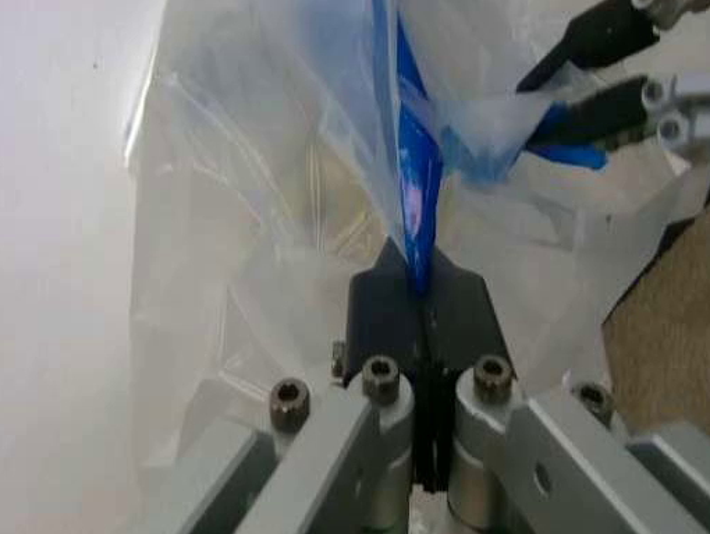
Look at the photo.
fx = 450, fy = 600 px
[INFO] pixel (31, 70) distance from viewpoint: 30.3 centimeters
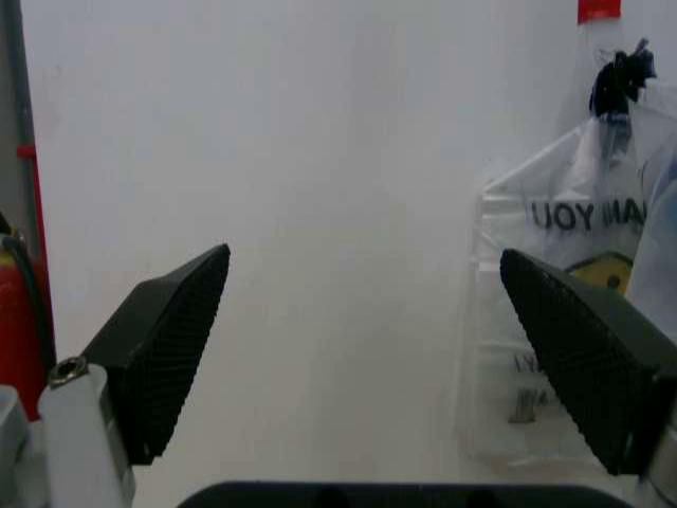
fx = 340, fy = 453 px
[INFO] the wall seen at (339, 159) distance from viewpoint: 50.1 centimeters
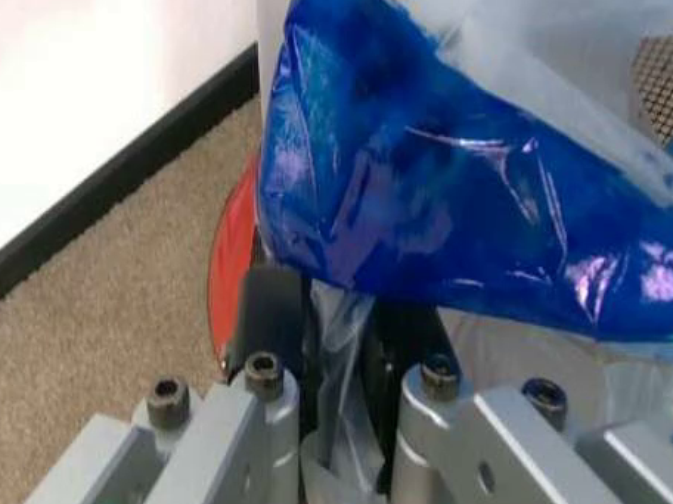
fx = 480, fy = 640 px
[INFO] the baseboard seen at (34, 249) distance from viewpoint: 50.0 centimeters
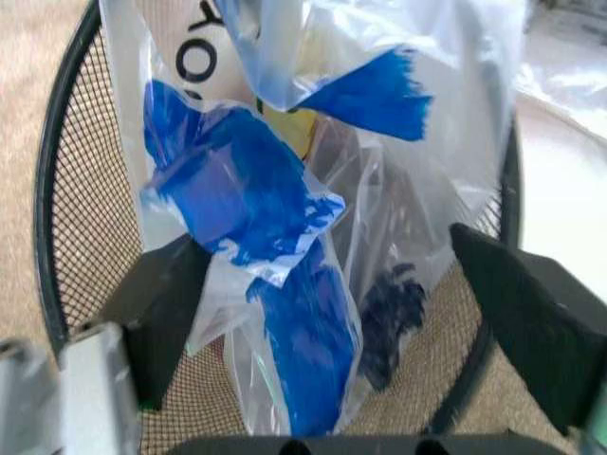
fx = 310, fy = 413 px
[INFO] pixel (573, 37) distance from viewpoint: 29.6 centimeters
